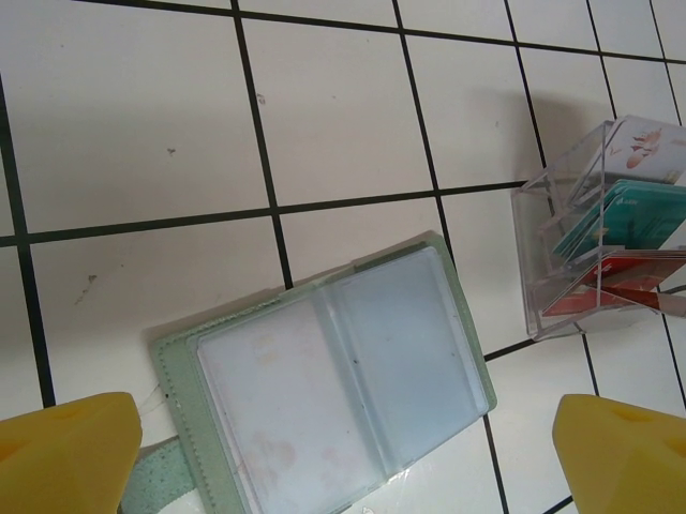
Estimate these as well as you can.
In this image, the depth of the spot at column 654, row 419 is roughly 8 cm.
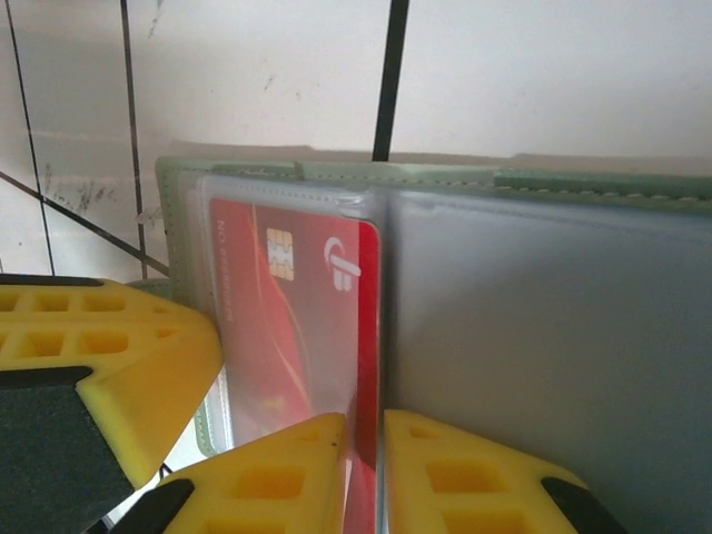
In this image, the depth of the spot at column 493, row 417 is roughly 8 cm.
